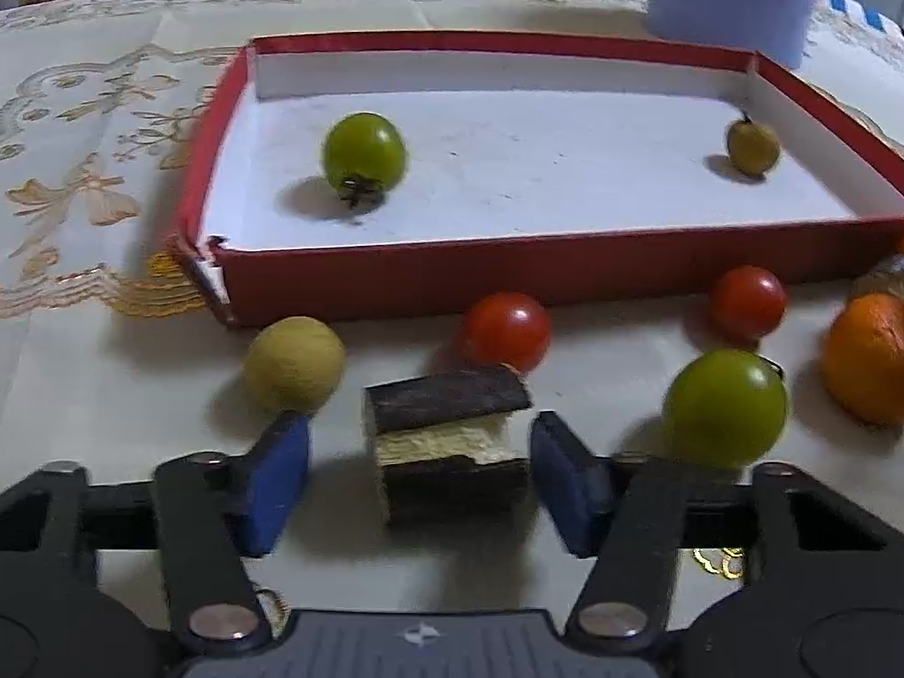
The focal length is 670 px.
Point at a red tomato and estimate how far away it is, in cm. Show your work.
Position in the image: (507, 331)
Edge pixels: (464, 321), (549, 338)
Span in the image = √((549 - 464)² + (338 - 321)²) = 87 px
True span ≈ 2.6 cm
Distance from the camera = focal length · true span / span in the image = 670 · 2.6 / 87 = 20.0 cm
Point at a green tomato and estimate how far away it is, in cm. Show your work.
Position in the image: (365, 152)
Edge pixels: (332, 188), (395, 126)
Span in the image = √((395 - 332)² + (188 - 126)²) = 88 px
True span ≈ 3.5 cm
Distance from the camera = focal length · true span / span in the image = 670 · 3.5 / 88 = 26.6 cm
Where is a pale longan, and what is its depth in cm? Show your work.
Position in the image: (295, 365)
Edge pixels: (243, 361), (344, 368)
Span in the image = √((344 - 243)² + (368 - 361)²) = 101 px
True span ≈ 2.7 cm
Distance from the camera = focal length · true span / span in the image = 670 · 2.7 / 101 = 17.9 cm
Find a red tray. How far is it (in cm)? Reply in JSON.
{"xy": [515, 271], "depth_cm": 20.1}
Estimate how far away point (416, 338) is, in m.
0.202
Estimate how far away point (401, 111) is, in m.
0.340
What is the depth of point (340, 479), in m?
0.161
